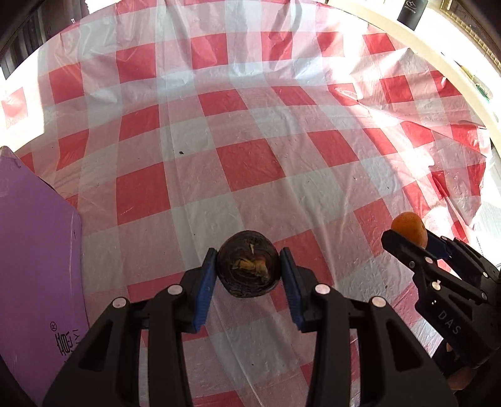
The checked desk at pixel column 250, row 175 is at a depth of 18 cm.
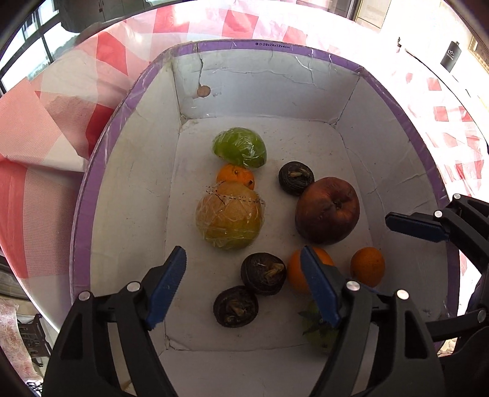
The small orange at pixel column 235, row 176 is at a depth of 18 cm.
